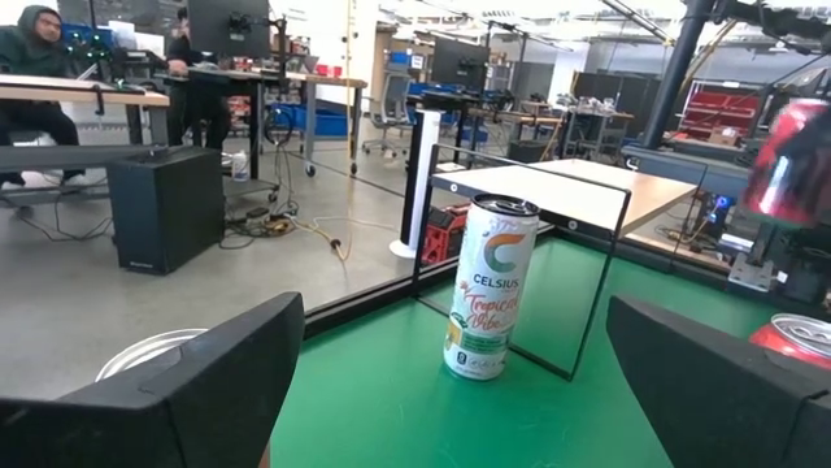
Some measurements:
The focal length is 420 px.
In the picture, if the white can at (503, 219) slid a little to the right, would the sideways gap between the white can at (503, 219) and the red Coca-Cola can at (795, 336) widen?
(A) no
(B) yes
A
In a mirror-image copy of this picture, where would the red Coca-Cola can at (795, 336) be relative to the white can at (503, 219): left or right?
(A) right
(B) left
B
